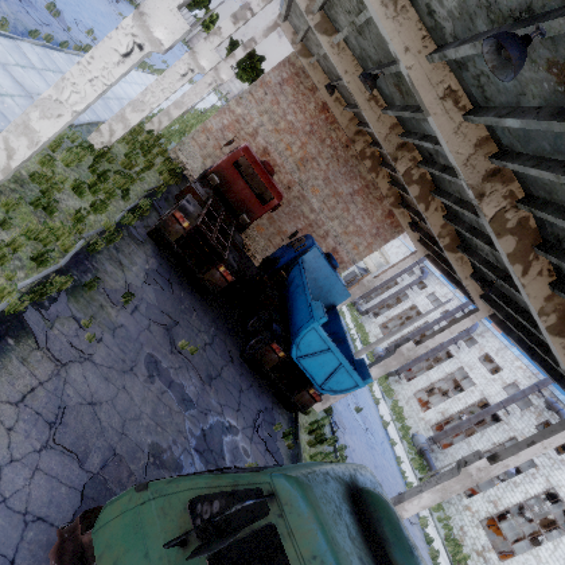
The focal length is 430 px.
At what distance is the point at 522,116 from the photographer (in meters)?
6.35

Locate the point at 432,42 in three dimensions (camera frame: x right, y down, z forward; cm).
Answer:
(261, -422, 766)

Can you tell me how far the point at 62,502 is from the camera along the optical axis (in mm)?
5789

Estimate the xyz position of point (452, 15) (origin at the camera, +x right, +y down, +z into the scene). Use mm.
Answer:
(2548, -4031, 6591)

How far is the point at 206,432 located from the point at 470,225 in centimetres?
985

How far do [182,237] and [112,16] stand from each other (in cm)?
2474

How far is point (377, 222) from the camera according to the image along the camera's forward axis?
23.1 metres

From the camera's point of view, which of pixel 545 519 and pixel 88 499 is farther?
pixel 545 519

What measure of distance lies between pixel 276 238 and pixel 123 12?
25.4 meters

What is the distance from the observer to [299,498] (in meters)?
3.64

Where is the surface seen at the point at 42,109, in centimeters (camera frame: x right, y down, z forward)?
(-444, -319, 776)

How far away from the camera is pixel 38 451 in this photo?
19.4 feet

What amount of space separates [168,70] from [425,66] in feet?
27.3

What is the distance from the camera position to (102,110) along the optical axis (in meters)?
16.4

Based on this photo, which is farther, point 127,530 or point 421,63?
point 421,63

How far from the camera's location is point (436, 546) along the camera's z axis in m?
22.7

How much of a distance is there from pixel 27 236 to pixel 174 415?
462 cm

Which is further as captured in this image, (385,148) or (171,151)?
(171,151)

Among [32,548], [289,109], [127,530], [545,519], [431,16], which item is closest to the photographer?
[127,530]

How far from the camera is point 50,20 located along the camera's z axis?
16914 mm

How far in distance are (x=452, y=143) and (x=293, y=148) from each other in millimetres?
13984

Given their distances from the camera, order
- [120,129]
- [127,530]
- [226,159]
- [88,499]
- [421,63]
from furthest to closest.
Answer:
[226,159], [120,129], [421,63], [88,499], [127,530]

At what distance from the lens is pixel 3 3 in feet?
45.7
